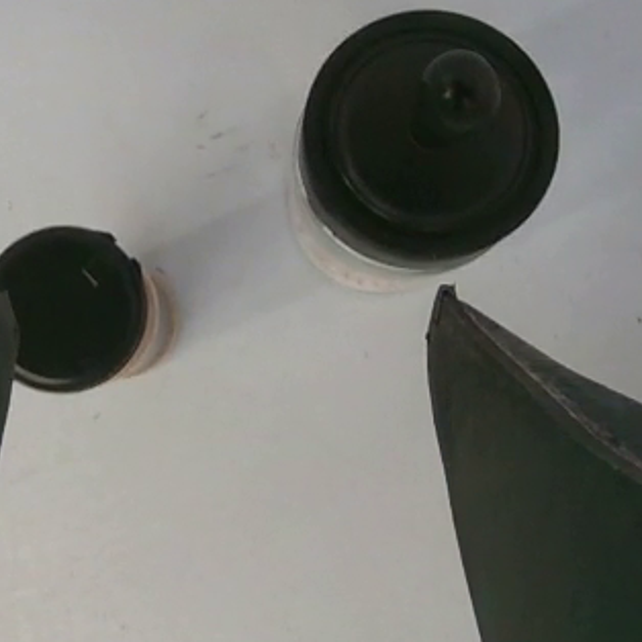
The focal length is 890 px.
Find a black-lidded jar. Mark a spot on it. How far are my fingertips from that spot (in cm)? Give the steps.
Where the fingertips would meet: at (218, 315), depth ≈ 14.9 cm
Black-lidded jar: at (428, 123), depth ≈ 18.9 cm
Forward = object depth - fingertip depth = 18.9 - 14.9 = 4.0 cm
Right of the fingertips ≈ 4.5 cm
Down from the fingertips ≈ -3.6 cm
Total distance = √(forward² + right² + down²) = √(4.0² + 4.5² + (-3.6)²) = 7.0 cm
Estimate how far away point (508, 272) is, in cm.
31.4
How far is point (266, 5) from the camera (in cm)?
33.3
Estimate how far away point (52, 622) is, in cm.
30.3
